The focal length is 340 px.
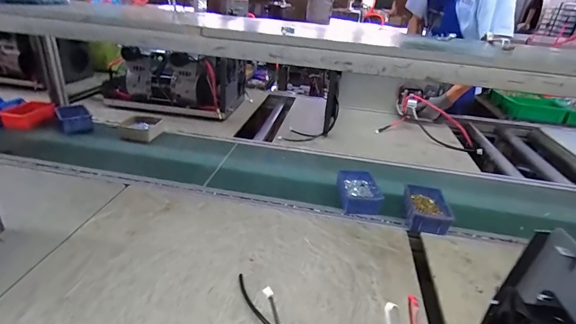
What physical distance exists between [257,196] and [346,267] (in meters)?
0.307

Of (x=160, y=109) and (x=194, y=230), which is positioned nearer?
(x=194, y=230)

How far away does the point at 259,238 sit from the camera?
73.6 cm

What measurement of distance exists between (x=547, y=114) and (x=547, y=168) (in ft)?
1.774

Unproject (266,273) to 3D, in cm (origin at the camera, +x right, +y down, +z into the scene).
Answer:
(-4.0, 21.2, 65.0)

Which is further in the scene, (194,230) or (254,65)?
(254,65)

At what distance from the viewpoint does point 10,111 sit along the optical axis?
3.628 feet

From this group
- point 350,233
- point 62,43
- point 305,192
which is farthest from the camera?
point 62,43

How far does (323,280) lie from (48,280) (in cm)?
49.1

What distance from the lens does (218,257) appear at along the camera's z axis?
0.676 metres

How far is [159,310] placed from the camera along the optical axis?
56.0 cm

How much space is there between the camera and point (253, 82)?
73.26 inches

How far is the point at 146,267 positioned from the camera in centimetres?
64.2

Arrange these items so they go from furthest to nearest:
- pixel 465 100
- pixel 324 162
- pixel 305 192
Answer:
1. pixel 465 100
2. pixel 324 162
3. pixel 305 192

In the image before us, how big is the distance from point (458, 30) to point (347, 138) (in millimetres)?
760

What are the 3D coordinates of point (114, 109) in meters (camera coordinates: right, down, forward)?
(-0.700, -0.210, 1.378)

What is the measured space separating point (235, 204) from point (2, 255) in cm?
45.4

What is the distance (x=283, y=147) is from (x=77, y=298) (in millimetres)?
725

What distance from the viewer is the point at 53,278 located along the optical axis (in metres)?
0.606

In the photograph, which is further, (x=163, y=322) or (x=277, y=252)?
(x=277, y=252)

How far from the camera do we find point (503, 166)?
1.328 m

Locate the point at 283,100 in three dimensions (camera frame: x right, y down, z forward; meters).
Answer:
(-0.021, -0.328, 1.830)

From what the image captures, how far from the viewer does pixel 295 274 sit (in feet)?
2.148
